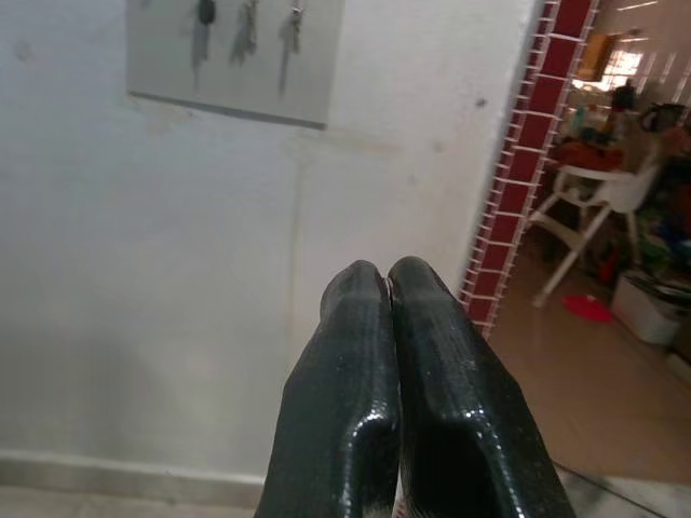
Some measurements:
distance camera the spot at (524, 35)
Give it in m. Digits only.
Answer:
0.60
distance camera the spot at (485, 278)
Give it in m. Digits only.
Answer:
0.74
distance camera the spot at (297, 164)
Give it in m. Digits only.
Answer:
0.67
distance camera the spot at (197, 131)
Give it in m. Digits only.
Answer:
0.65
distance camera the spot at (509, 141)
Give it in m. Digits only.
Answer:
0.65
distance camera the spot at (278, 196)
Give it in m. Digits only.
Answer:
0.69
